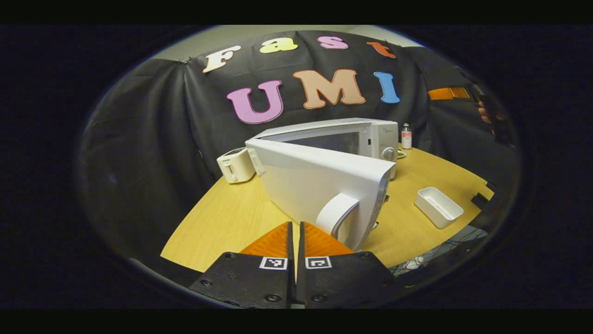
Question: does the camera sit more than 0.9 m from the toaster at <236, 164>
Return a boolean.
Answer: false

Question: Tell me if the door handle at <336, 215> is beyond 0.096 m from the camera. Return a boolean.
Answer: true

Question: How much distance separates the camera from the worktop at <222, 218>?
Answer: 0.377 m

